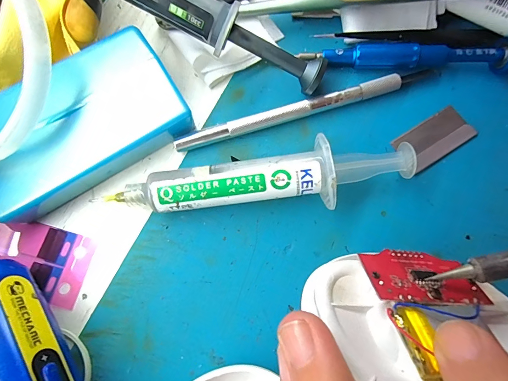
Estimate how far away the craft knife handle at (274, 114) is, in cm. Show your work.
Opposite edges: (174, 147), (402, 79)
True size ≈ 11.4 cm
Apparent size = sqrt((402 - 174)^2 + (147 - 79)^2) = 238 px
Focal length ≈ 320 px
Distance = focal length * true size / apparent size = 320 * 11.4 / 238 = 15.3 cm
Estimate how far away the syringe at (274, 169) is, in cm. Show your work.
Opposite edges: (92, 200), (415, 153)
True size ≈ 14.1 cm
Apparent size = sqrt((415 - 92)^2 + (200 - 153)^2) = 326 px
Distance = focal length * true size / apparent size = 320 * 14.1 / 326 = 13.8 cm
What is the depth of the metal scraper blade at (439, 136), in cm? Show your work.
Opposite edges: (395, 150), (456, 110)
True size ≈ 3.5 cm
Apparent size = sqrt((456 - 395)^2 + (150 - 110)^2) = 73 px
Distance = focal length * true size / apparent size = 320 * 3.5 / 73 = 15.3 cm
